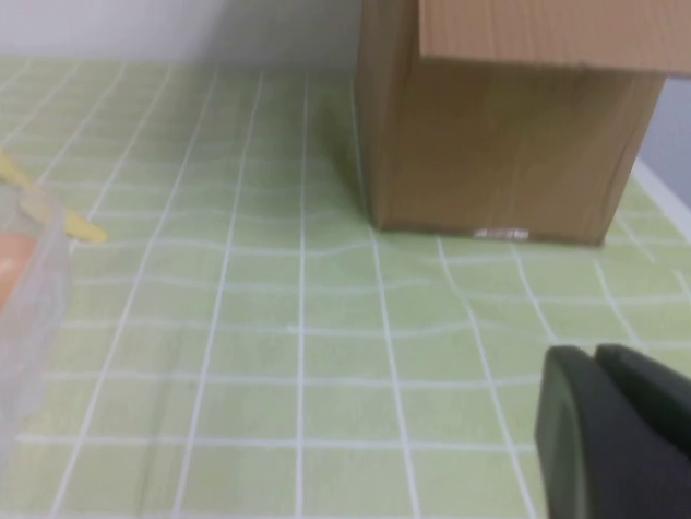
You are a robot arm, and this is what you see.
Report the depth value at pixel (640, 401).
About 0.092 metres
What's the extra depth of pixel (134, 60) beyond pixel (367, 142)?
About 0.203 metres
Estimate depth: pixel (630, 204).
About 0.503 metres
